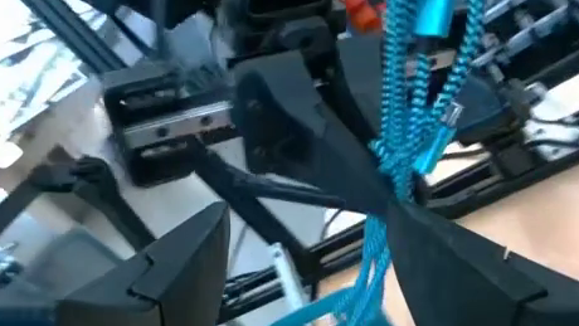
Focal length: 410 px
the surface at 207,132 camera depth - 19.9 cm
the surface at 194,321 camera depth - 7.5 cm
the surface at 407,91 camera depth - 13.2 cm
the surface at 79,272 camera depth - 133.0 cm
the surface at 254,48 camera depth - 19.6 cm
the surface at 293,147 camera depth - 18.1 cm
